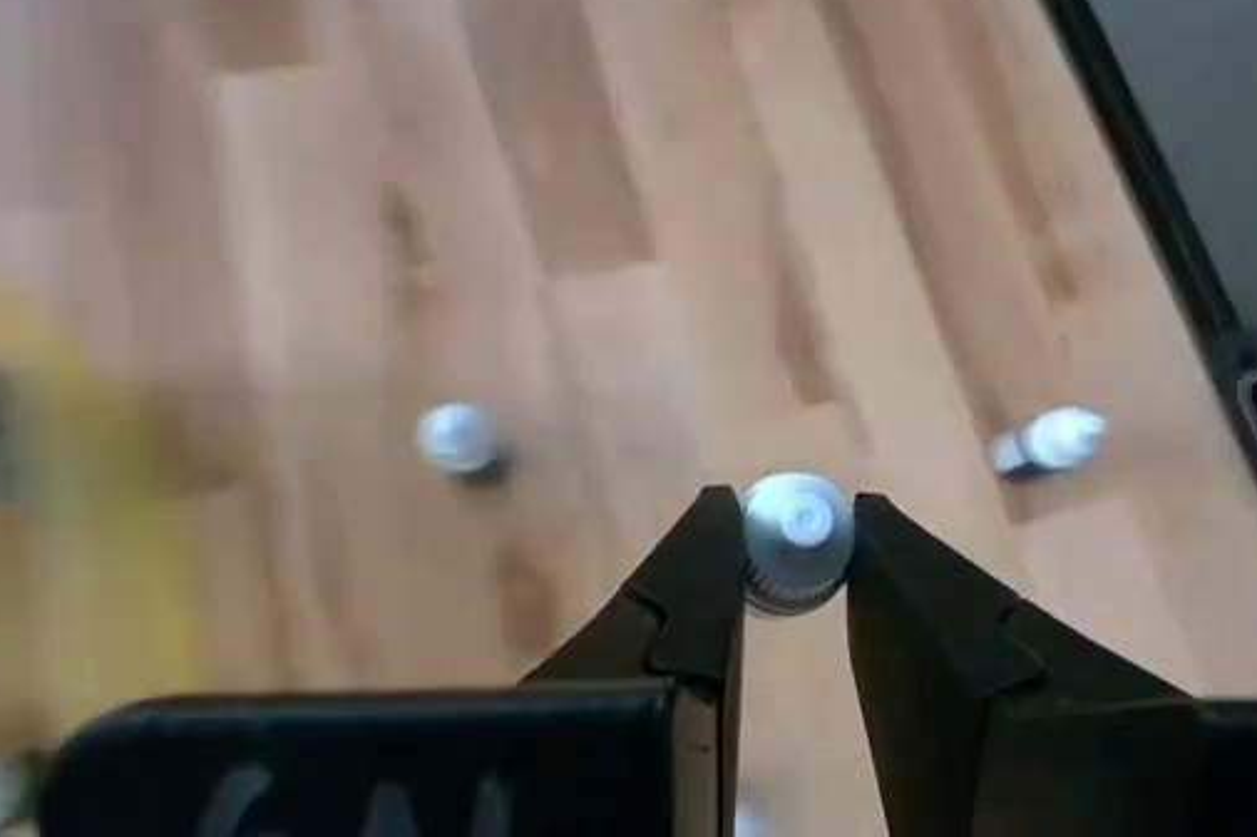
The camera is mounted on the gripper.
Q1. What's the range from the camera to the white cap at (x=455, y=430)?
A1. 21.0 cm.

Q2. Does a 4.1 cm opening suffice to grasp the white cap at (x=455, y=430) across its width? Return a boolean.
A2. True

